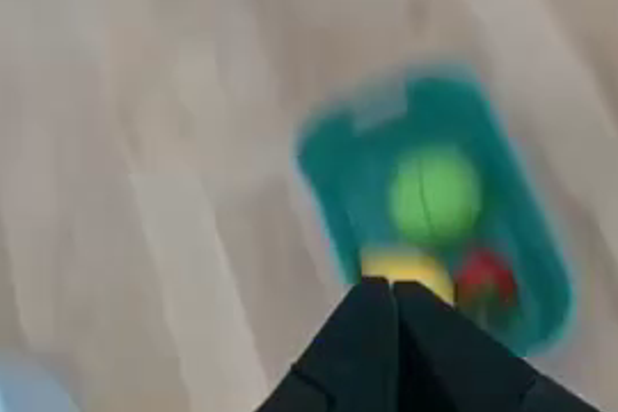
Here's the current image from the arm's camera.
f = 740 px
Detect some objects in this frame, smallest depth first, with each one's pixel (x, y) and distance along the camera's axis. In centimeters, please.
red strawberry: [486, 287]; 38.0 cm
green ball: [436, 197]; 39.6 cm
green plastic tray: [349, 154]; 42.3 cm

